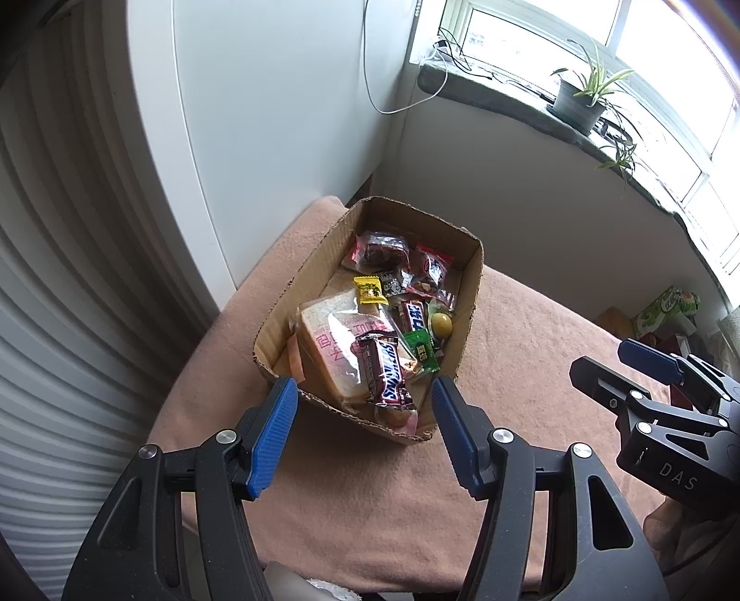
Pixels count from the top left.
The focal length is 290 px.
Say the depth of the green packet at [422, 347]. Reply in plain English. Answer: I'd estimate 28.1 centimetres.
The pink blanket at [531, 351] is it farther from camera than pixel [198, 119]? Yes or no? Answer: yes
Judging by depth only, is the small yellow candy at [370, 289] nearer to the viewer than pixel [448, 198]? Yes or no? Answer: yes
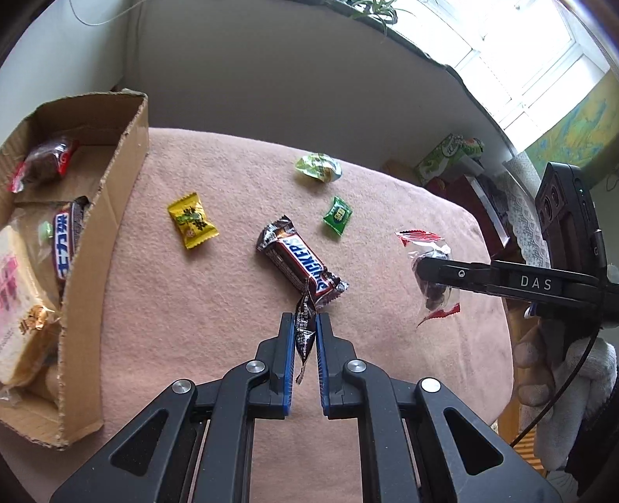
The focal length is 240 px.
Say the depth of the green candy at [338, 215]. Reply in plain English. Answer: I'd estimate 24.1 centimetres.
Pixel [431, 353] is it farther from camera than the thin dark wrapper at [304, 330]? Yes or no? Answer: yes
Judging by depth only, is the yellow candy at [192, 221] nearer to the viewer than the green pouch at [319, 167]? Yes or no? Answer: yes
